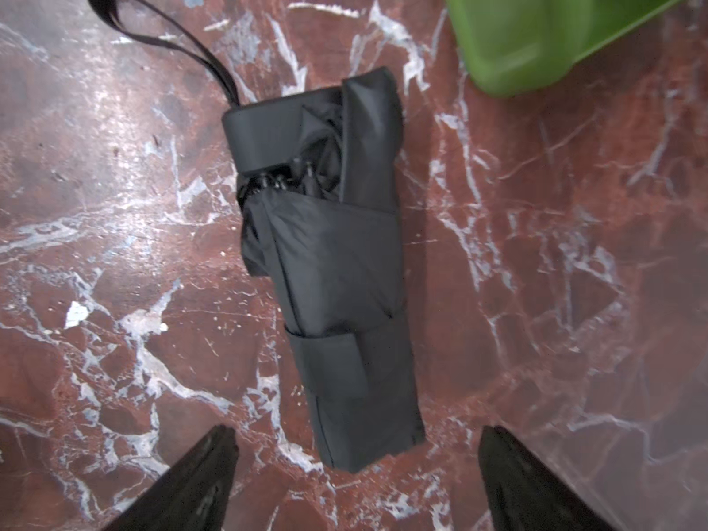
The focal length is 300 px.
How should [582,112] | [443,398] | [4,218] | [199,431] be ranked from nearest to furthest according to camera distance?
[4,218]
[582,112]
[199,431]
[443,398]

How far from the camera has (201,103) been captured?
142 millimetres

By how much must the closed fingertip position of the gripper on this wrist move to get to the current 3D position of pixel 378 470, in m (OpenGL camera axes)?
(0.017, -0.095, -0.132)

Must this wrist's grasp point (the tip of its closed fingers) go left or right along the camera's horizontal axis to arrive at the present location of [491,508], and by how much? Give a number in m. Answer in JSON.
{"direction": "right", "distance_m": 0.040}

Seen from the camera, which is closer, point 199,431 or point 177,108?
point 177,108

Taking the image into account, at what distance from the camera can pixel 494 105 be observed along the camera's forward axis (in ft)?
0.53

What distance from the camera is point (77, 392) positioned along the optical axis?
0.18 m

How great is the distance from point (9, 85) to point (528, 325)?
0.993 feet

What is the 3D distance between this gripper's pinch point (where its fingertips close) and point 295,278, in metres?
0.06

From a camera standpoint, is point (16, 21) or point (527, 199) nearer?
point (16, 21)

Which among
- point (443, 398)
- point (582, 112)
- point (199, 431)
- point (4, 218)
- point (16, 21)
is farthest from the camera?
point (443, 398)

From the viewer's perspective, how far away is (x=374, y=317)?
13.0cm

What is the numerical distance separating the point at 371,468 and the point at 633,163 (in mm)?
261

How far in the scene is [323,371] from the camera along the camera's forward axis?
0.13 m

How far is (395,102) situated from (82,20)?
137mm

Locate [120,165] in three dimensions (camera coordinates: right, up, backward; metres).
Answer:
(-0.112, 0.045, -0.145)

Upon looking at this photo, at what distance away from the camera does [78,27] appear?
12.8 cm

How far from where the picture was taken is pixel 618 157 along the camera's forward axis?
17.9 cm

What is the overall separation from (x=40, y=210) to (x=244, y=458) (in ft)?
0.58

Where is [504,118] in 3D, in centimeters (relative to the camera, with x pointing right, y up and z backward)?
(8.2, 7.5, -16.3)

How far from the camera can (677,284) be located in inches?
8.42

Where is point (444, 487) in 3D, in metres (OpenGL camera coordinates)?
(0.075, -0.171, -0.243)

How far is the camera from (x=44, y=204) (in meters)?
0.14

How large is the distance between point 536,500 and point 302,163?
0.382ft

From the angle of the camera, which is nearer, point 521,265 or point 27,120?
point 27,120

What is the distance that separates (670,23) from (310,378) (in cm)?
25.7

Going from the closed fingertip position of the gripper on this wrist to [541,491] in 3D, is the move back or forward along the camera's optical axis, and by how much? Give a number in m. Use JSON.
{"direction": "back", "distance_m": 0.030}
